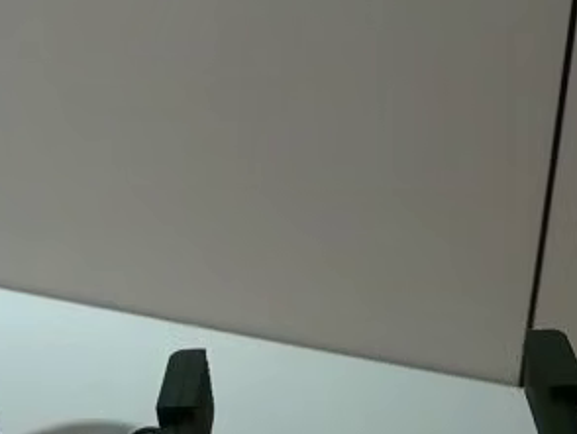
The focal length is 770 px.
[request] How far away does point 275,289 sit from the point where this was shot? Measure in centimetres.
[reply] Somewhere near 60.6 cm.
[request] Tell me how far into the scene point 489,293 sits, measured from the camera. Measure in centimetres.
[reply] Its depth is about 55.1 cm.
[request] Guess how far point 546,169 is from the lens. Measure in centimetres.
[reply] Approximately 49.7 cm.
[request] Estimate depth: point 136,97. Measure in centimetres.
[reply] It's roughly 56.8 cm from the lens.
